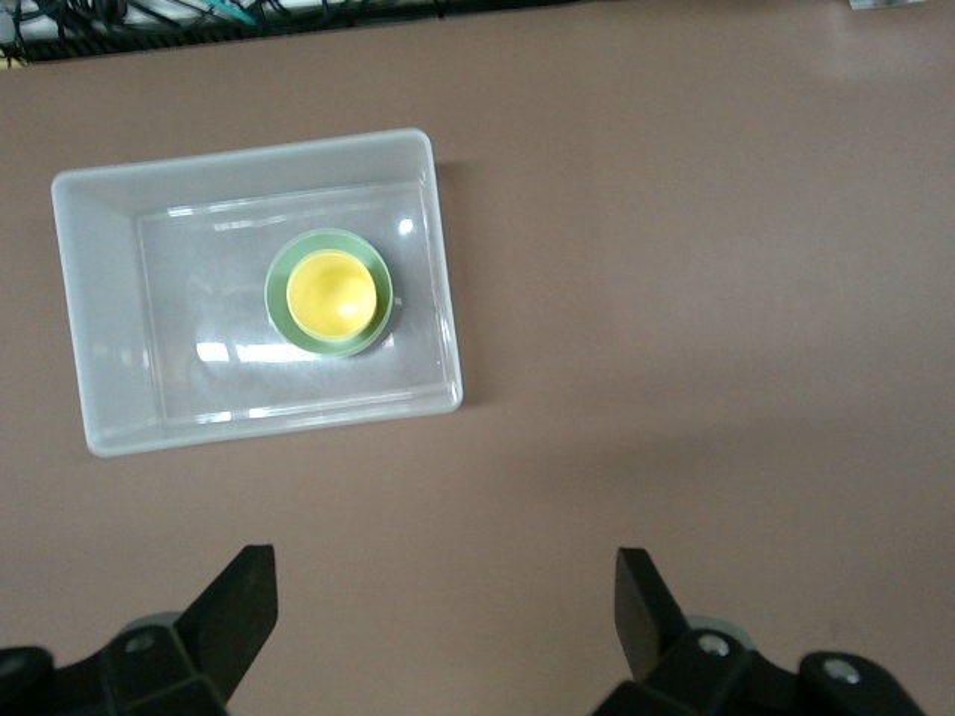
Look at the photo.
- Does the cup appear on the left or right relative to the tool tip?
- From what I can see, left.
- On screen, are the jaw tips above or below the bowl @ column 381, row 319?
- The jaw tips appear below the bowl @ column 381, row 319 in the frame.
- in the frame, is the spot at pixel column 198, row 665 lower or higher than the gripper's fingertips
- The spot at pixel column 198, row 665 is lower in the frame.
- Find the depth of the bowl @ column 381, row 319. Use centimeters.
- Estimated at 56.2 centimeters.
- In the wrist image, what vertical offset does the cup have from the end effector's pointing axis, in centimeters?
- Shift 9.7 centimeters up to line up.
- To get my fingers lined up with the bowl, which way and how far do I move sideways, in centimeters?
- Close to 8.8 centimeters left.
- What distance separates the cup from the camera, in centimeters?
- Estimated at 55.2 centimeters.
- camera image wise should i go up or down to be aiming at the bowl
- Looks like up.
